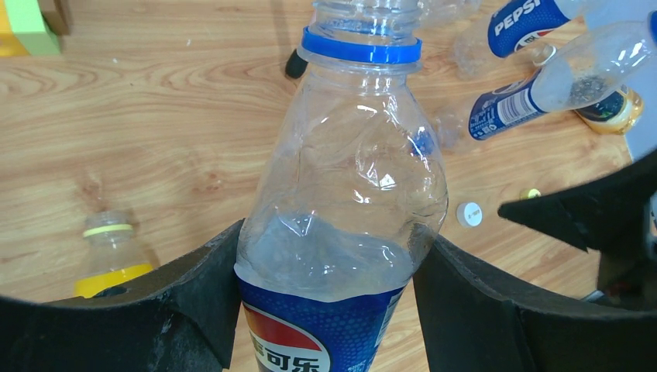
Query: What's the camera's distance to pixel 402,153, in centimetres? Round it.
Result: Roughly 10 centimetres.
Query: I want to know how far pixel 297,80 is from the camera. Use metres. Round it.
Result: It's roughly 0.35 metres from the lens.
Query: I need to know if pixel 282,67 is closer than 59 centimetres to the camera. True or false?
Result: True.
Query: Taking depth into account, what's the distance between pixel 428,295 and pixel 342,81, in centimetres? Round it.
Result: About 8 centimetres, straight-line.
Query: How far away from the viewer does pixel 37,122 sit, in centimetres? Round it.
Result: Around 26 centimetres.
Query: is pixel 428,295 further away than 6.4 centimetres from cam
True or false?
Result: True.
